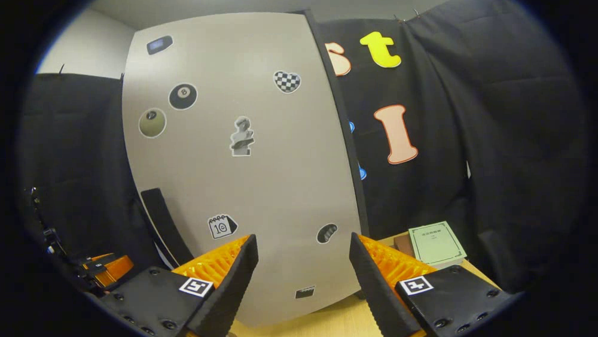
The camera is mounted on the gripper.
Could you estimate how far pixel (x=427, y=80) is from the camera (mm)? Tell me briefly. 700 millimeters or so.
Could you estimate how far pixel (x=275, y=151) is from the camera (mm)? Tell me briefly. 284 millimeters or so.
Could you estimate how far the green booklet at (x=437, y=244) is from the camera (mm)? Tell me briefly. 471 millimeters or so.
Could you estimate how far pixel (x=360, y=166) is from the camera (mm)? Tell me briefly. 770 millimeters or so.
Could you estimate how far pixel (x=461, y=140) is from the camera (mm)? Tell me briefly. 633 millimeters or so.
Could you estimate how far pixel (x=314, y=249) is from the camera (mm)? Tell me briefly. 325 millimeters or so.
